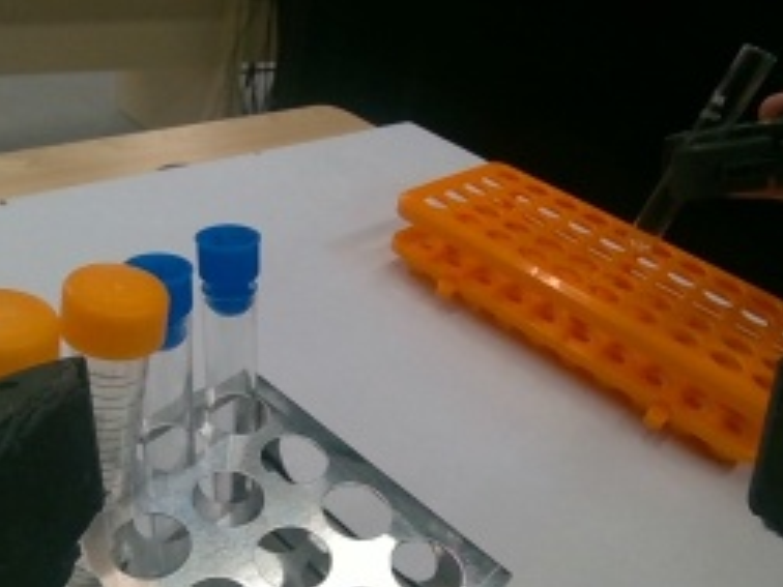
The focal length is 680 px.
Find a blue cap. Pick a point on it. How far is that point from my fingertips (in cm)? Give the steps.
Where the fingertips would meet: pixel (413, 381), depth ≈ 11.2 cm
Blue cap: pixel (228, 240), depth ≈ 16.8 cm
Ahead = object depth − fingertip depth = 16.8 − 11.2 = 5.6 cm
Right of the fingertips ≈ -4.1 cm
Down from the fingertips ≈ -3.4 cm
Straight-line distance = √(ahead² + right² + down²) = √(5.6² + (-4.1)² + (-3.4)²) = 7.7 cm
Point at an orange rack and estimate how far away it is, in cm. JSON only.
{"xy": [675, 333], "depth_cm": 34.6}
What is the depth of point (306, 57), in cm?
141.8
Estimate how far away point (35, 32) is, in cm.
146.8
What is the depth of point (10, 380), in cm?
8.1
